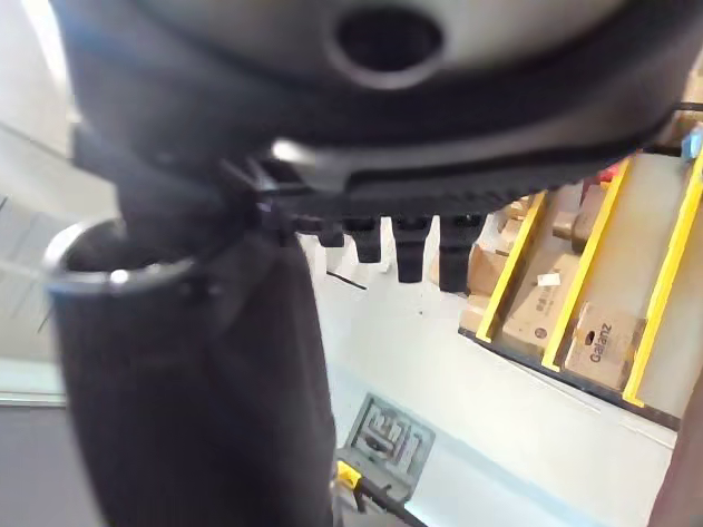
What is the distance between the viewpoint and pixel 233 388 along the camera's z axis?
0.204 ft

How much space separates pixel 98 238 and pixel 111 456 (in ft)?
0.13

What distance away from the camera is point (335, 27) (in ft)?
0.14

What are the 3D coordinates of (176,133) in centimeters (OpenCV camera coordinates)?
(-2.7, -2.0, 5.3)

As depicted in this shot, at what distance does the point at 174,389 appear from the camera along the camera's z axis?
2.25 inches

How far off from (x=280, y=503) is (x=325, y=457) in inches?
0.49

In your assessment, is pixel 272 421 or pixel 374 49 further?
pixel 272 421

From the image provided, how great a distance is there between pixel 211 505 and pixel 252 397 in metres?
0.03

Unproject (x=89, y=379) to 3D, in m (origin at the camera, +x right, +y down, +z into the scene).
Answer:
(-0.043, 0.019, 0.055)

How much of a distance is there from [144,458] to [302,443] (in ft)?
0.10

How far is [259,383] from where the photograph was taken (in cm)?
6.3

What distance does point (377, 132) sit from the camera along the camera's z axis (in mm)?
52

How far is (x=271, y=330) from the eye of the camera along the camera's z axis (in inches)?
2.41

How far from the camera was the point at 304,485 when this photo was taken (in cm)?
7.2

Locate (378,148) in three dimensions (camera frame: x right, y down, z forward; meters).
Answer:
(0.004, -0.018, 0.054)

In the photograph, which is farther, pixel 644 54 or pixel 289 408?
pixel 289 408

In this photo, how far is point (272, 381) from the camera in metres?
0.06

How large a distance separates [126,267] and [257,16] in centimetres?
4.3

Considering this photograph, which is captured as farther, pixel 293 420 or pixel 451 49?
pixel 293 420

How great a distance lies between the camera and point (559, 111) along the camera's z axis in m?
0.05

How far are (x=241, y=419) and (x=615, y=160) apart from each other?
0.08 meters
